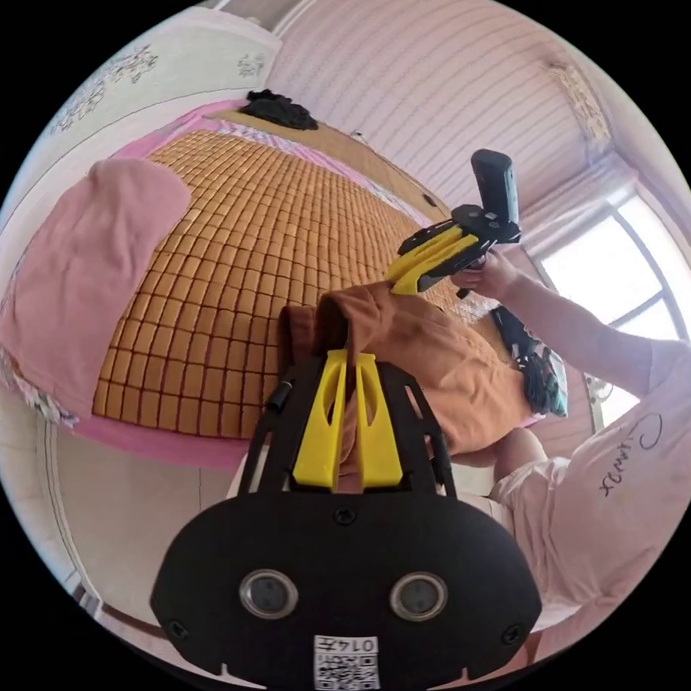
How far is point x=383, y=259 to point x=167, y=295 in cm? Answer in a sentence.
=> The Euclidean distance from point x=383, y=259 to point x=167, y=295 measures 50.1 cm.
How far is point x=234, y=347 to point x=358, y=201 in cm? Answer in a sentence.
=> The Euclidean distance from point x=234, y=347 to point x=358, y=201 measures 66.7 cm.
How far is point x=521, y=343 to point x=164, y=364 in cm? Answer in a sentence.
=> The Euclidean distance from point x=521, y=343 to point x=164, y=364 measures 130.0 cm.
Is point x=164, y=364 nearer the camera than point x=358, y=201, or is it the reverse? Answer in a sentence.
=> Point x=164, y=364 and point x=358, y=201 differ in depth, and the closer of them is point x=164, y=364.
Depth estimate for point x=521, y=343, please. In cm, please. Answer in a sentence.
=> Point x=521, y=343 has a depth from the camera of 85.6 cm.
What's the depth of point x=167, y=295 in this frame in cm? Answer in a sentence.
=> Looking through the camera, point x=167, y=295 is about 22.7 cm away.
Estimate the distance between the camera and point x=383, y=259. In cm, please. Answer in a sentence.
=> From where the picture was taken, point x=383, y=259 is about 54.8 cm away.
Are the camera and point x=234, y=347 separated by more than 10 cm?
=> Yes
